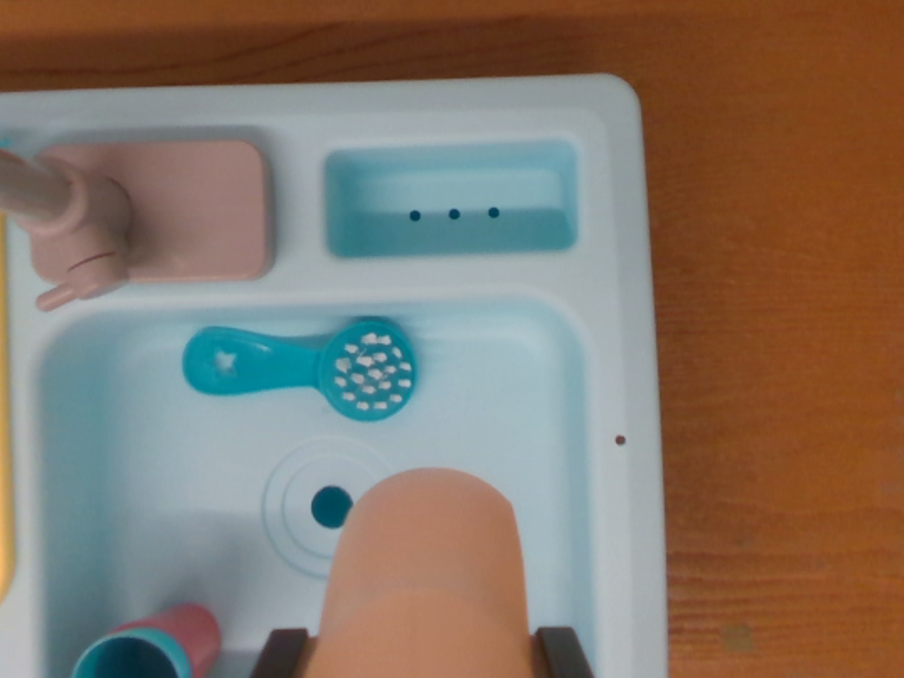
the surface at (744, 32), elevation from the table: 0 inches
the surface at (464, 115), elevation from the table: 4 inches
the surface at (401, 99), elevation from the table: 4 inches
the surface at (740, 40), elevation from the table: 0 inches
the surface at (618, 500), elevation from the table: 4 inches
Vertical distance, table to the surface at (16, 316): 4 inches
